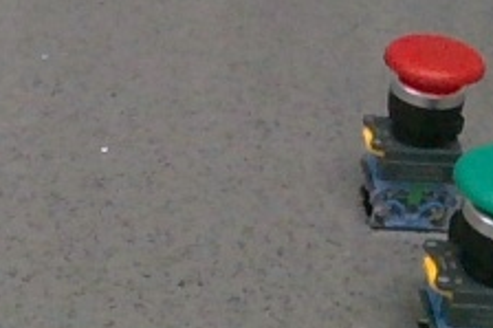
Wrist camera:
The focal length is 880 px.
[request] distance from camera to the red button in millimeters? Number only.
[reply] 335
[request] Set the gripper width for the red button: how wide is it in millimeters? Number only.
[reply] 36
